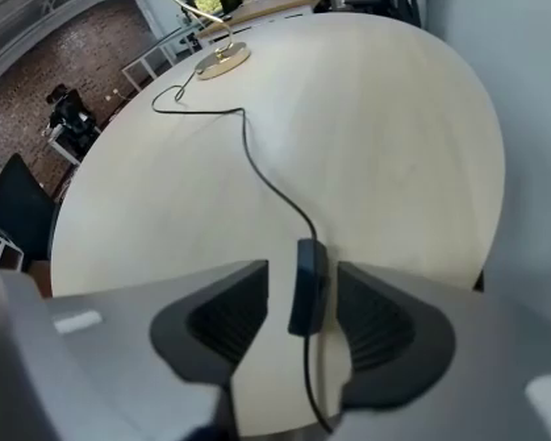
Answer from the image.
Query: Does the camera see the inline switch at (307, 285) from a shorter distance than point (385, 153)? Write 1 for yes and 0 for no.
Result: 1
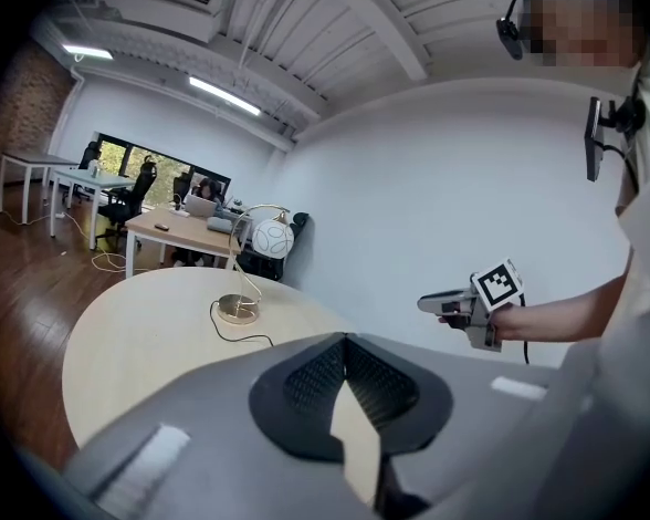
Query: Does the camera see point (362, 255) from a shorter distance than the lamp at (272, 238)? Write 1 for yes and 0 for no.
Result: 0
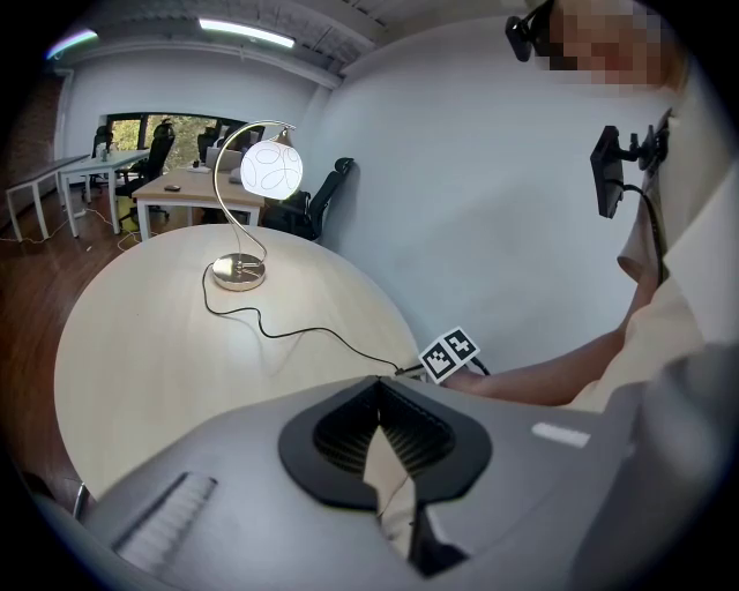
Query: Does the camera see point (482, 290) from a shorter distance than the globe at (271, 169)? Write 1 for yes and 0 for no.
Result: 0
